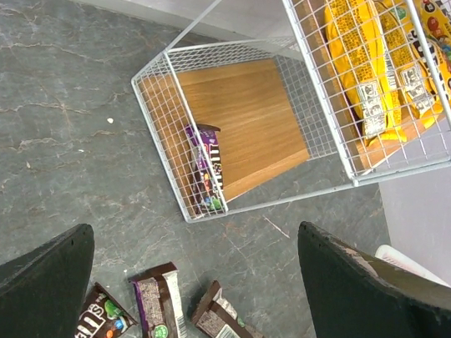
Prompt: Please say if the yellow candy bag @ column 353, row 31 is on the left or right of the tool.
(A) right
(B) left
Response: A

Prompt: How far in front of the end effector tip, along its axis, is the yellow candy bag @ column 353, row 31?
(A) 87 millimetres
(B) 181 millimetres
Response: B

